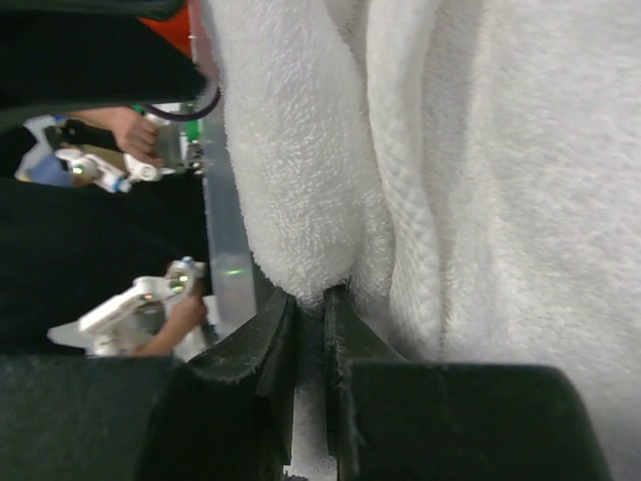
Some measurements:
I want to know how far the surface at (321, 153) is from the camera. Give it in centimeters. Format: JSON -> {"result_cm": 11.3}
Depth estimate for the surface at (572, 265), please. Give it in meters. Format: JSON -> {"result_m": 0.080}
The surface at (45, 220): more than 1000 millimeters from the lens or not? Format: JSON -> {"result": false}
